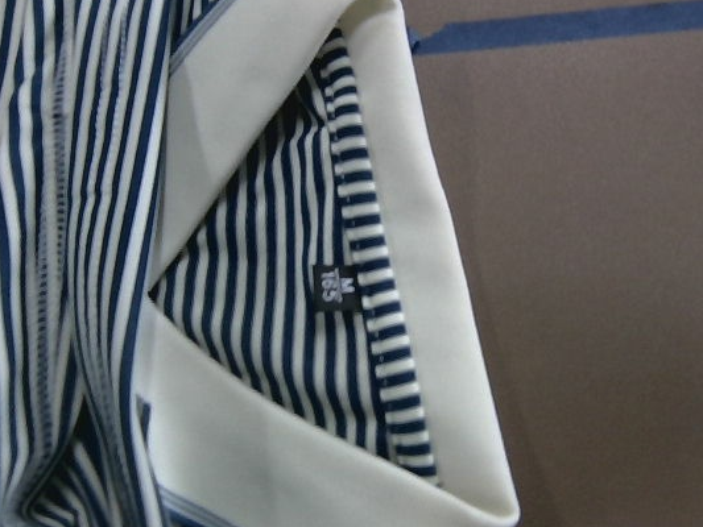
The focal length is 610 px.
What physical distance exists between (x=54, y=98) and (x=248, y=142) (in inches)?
2.64

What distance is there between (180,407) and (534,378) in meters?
0.104

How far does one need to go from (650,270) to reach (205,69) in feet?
0.489

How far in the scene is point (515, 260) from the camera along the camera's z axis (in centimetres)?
18.1

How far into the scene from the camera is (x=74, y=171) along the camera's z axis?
0.193 m

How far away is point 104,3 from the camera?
20.2cm

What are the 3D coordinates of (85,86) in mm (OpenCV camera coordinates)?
(-84, -56, 198)

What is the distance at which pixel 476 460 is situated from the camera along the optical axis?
164 millimetres

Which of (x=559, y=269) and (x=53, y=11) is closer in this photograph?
(x=559, y=269)

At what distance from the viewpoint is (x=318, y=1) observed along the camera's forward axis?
18.2 centimetres

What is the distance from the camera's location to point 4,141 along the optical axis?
20.0cm

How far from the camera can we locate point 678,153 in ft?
0.592

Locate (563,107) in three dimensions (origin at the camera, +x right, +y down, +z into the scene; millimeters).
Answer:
(65, -48, 186)

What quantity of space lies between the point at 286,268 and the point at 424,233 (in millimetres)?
43

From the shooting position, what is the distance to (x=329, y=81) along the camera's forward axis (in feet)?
0.615

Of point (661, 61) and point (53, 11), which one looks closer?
point (661, 61)

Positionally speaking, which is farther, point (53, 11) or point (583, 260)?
point (53, 11)

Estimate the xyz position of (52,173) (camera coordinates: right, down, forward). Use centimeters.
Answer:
(-9.4, -2.8, 19.5)

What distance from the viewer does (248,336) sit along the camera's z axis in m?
0.182

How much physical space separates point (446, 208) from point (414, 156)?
0.71 inches
